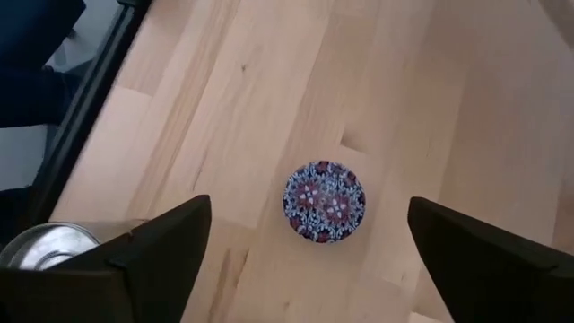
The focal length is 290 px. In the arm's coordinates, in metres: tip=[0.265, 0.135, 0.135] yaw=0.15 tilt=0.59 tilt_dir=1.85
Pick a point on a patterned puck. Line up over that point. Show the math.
Patterned puck: at (323, 202)
Where the gripper would land: (313, 218)
Error right in the picture ≈ 0.008 m
Error up in the picture ≈ 0.012 m
Picture right, in the arm's axes = (cos(yaw), sin(yaw)) = (cos(0.15), sin(0.15)) = (0.989, 0.149)
Picture up, in the arm's axes = (-sin(yaw), cos(yaw)) = (-0.149, 0.989)
Move = error right × picture right + error up × picture up = 0.008 × (0.989, 0.149) + 0.012 × (-0.149, 0.989) = (0.006, 0.013) m
Target = tip + move = (0.265, 0.135) + (0.006, 0.013) = (0.271, 0.148) m
Distance to move = √(0.006² + 0.013²) = 0.014 m
Lined up already (within 0.02 m)? 0.014 < 0.02, so yes
